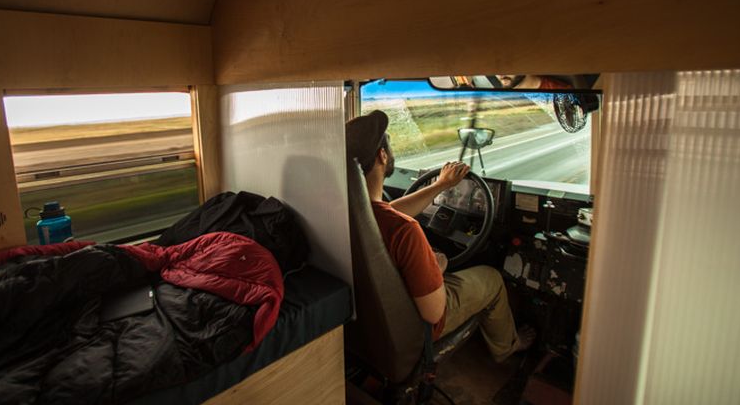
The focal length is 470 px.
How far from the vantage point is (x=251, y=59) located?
2260 mm

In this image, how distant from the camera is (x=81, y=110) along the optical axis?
2341 mm

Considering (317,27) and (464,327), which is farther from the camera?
(464,327)

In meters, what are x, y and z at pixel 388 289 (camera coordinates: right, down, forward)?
(0.08, 0.36, 1.95)

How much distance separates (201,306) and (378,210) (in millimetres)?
865

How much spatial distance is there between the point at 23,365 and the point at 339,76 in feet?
4.45

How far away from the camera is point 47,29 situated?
6.60ft

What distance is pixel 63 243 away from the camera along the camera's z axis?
191 cm

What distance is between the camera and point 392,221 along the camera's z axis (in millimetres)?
2067

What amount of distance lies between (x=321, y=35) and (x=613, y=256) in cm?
131

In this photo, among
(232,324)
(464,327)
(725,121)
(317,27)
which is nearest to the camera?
(725,121)

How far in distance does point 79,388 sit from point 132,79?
1594 mm

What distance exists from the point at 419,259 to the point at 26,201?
190 centimetres

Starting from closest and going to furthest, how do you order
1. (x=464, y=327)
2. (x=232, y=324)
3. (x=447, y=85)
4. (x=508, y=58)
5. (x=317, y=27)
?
(x=508, y=58), (x=232, y=324), (x=317, y=27), (x=464, y=327), (x=447, y=85)

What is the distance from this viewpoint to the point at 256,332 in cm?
156

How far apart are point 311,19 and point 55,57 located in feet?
3.87

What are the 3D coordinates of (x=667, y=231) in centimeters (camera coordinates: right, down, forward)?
(65, 6, 103)

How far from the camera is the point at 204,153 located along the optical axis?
8.92 ft

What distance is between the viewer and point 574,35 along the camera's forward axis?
3.69ft

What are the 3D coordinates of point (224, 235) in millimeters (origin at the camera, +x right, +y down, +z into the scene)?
(-618, 140, 1975)

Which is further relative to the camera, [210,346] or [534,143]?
[534,143]

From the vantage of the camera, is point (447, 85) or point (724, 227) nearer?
point (724, 227)

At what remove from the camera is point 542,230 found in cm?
284
